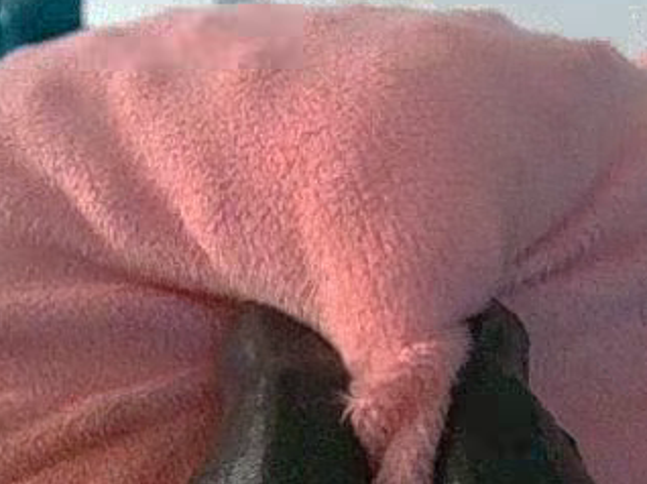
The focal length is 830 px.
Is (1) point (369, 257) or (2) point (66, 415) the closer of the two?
(1) point (369, 257)

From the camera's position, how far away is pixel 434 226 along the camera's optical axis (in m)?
0.08

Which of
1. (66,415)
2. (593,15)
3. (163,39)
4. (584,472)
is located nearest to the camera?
(584,472)

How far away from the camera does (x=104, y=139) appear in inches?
4.36

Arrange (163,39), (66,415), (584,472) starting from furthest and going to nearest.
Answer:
(163,39) > (66,415) > (584,472)

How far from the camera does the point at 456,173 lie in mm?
86

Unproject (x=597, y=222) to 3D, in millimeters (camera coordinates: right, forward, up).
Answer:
(36, 109, 2)

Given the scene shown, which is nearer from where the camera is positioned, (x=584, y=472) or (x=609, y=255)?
(x=584, y=472)

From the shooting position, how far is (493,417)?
0.222 ft

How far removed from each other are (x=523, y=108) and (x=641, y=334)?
0.114 ft

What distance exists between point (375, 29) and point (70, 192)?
0.04m

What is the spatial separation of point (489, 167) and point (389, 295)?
22mm

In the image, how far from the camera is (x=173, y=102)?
0.11 m

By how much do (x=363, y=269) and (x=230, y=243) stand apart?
0.74 inches

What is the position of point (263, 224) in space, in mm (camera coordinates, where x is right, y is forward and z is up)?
(-6, 89, 2)

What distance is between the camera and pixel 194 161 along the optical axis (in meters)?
0.10

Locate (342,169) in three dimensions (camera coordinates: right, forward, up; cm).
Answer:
(0.2, 8.5, 0.7)

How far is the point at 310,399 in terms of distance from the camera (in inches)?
2.83

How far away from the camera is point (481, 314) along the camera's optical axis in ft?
0.28

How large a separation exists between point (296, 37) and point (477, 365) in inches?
2.18

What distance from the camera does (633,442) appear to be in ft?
0.35

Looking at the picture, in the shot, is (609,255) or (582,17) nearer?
(609,255)

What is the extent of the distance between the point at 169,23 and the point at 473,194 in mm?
69
